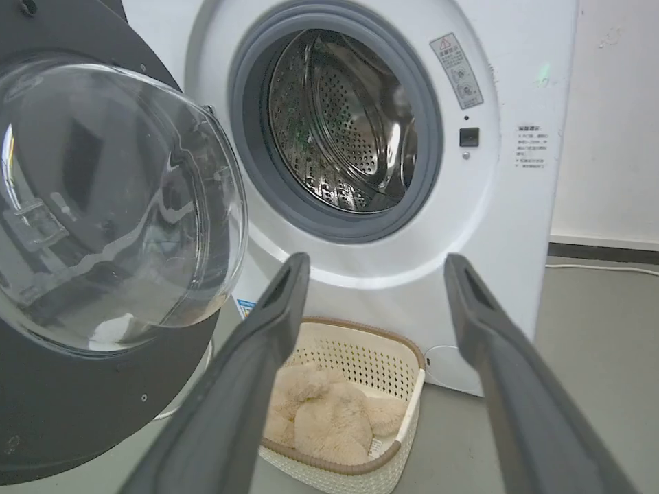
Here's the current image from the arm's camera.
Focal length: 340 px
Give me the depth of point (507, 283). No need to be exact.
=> Roughly 432 millimetres from the viewpoint.
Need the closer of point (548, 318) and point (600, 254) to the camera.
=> Point (548, 318) is the nearer one.
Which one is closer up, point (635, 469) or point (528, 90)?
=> Point (528, 90), by the look of it.
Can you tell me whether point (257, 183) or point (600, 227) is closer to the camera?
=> Point (257, 183) is nearer the lens.
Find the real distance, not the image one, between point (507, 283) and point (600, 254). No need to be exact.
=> Roughly 636 millimetres in a straight line.
